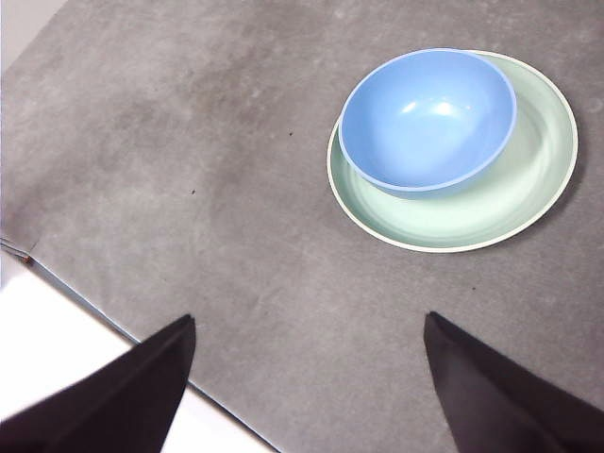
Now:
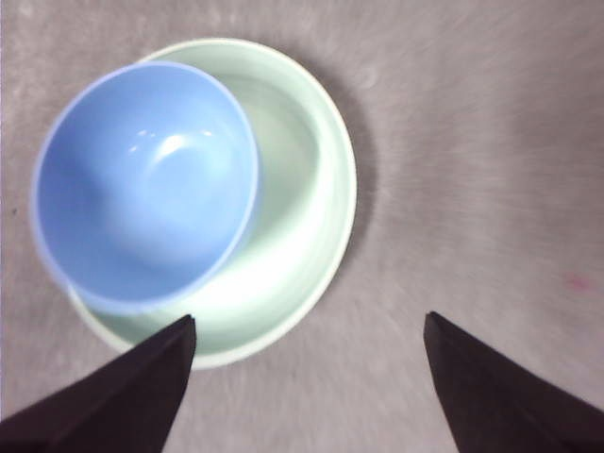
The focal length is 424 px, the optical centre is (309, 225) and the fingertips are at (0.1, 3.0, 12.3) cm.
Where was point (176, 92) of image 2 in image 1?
[461, 73]
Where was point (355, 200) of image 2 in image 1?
[566, 184]
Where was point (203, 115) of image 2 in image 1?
[475, 93]
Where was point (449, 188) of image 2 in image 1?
out of view
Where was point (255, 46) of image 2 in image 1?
[518, 62]
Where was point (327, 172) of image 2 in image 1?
[545, 160]
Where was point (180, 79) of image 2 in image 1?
[468, 65]
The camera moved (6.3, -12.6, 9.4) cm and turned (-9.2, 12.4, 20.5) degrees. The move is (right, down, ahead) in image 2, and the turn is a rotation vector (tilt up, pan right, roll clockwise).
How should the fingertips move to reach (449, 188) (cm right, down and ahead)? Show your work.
Match in image 1: out of view, so can't triangulate
Depth ≈ 25.0 cm
Right of the camera = (x - centre x) × depth / focal length = (449 - 309) × 25.0 / 424 = 8.3 cm
Down from the camera = (y - centre y) × depth / focal length = (188 - 225) × 25.0 / 424 = -2.2 cm
Offset = (right, down, depth) - fingertips = (8.3, -2.2, 25.0) - (0.1, 3.0, 12.3) = (8.2, -5.2, 12.7) cm
Is that point where the fingertips would close? no
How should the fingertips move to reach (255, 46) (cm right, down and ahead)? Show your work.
Match in image 1: (518, 62)
Lens distortion: small
Corrected for the turn = (518, 62) rotated by (9.2, -12.4, -20.5) degrees = (347, -57)
Disparity in y = -57 - 46 = -103 px
Pixels from centre = -57 - 225 = -282 px
Depth = (focal length × move down - pixels from centre × move ahead) / disparity = (424 × (-12.6) - (-282) × 9.4) / (-103) = (-5342.4 - (-2650.8)) / (-103) = -2691.6 / (-103) = 26.1 cm
Right of the camera = (x - centre x) × depth / focal length = (255 - 309) × 26.1 / 424 = -3.3 cm
Down from the camera = (y - centre y) × depth / focal length = (46 - 225) × 26.1 / 424 = -11.0 cm
Offset = (right, down, depth) - fingertips = (-3.3, -11.0, 26.1) - (0.1, 3.0, 12.3) = (-3.4, -14.0, 13.8) cm
Is that point where the fingertips would close? no
